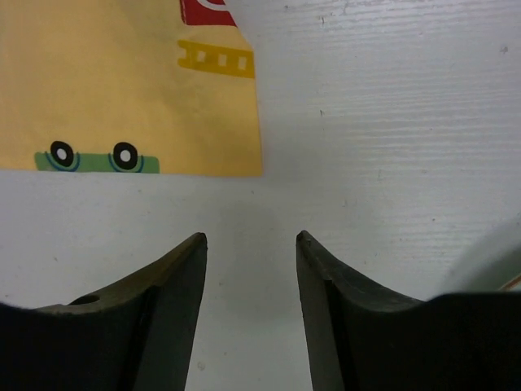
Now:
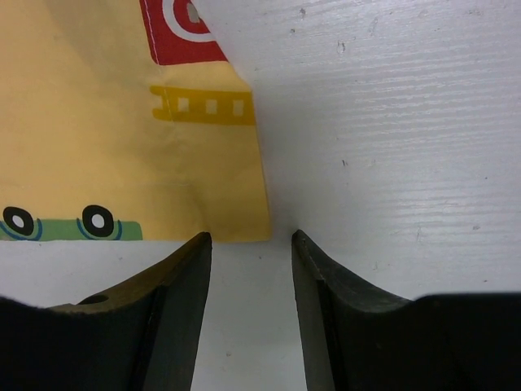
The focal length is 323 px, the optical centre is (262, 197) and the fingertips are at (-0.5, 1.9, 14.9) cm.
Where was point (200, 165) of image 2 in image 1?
[211, 108]
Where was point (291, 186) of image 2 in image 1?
[279, 130]
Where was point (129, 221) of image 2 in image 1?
[150, 157]
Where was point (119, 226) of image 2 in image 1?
[141, 160]
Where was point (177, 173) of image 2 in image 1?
[193, 114]
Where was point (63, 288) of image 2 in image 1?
[90, 218]
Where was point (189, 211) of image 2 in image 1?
[199, 148]
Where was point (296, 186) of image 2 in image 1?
[284, 130]
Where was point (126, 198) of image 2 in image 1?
[150, 136]
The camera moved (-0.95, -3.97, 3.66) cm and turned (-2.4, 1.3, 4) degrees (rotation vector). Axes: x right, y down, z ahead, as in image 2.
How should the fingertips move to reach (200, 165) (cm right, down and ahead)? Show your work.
In image 1: (211, 108)
Lens distortion: small
Corrected for the turn = (211, 108) rotated by (2.4, -1.3, -4) degrees = (196, 97)
Shift in y = 97 - 165 = -68 px
Pixels from centre = 97 - 197 = -100 px
Depth = (focal length * move down - pixels from centre * move ahead) / shift = (323 * (-3.97) - (-100) * 3.66) / (-68) = (-1282.31 - (-366)) / (-68) = -916.31 / (-68) = 13.5 cm
Right of the camera = (x - centre x) * depth / focal length = (200 - 262) * 13.5 / 323 = -2.6 cm
Down from the camera = (y - centre y) * depth / focal length = (165 - 197) * 13.5 / 323 = -1.3 cm
From the fingertips = (right, down, depth) - fingertips = (-2.6, -1.3, 13.5) - (-0.5, 1.9, 14.9) = (-2.1, -3.2, -1.4) cm
Between the fingers? no
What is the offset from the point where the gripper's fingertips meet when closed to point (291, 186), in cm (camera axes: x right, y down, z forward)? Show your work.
In image 1: (279, 130)
Lens distortion: small
Corrected for the turn = (279, 130) rotated by (2.4, -1.3, -4) degrees = (267, 115)
Shift in y = 115 - 186 = -71 px
Pixels from centre = 115 - 197 = -82 px
Depth = (focal length * move down - pixels from centre * move ahead) / shift = (323 * (-3.97) - (-82) * 3.66) / (-71) = (-1282.31 - (-300.12)) / (-71) = -982.19 / (-71) = 13.8 cm
Right of the camera = (x - centre x) * depth / focal length = (291 - 262) * 13.8 / 323 = 1.2 cm
Down from the camera = (y - centre y) * depth / focal length = (186 - 197) * 13.8 / 323 = -0.5 cm
From the fingertips = (right, down, depth) - fingertips = (1.2, -0.5, 13.8) - (-0.5, 1.9, 14.9) = (1.7, -2.4, -1.1) cm
Between the fingers? no
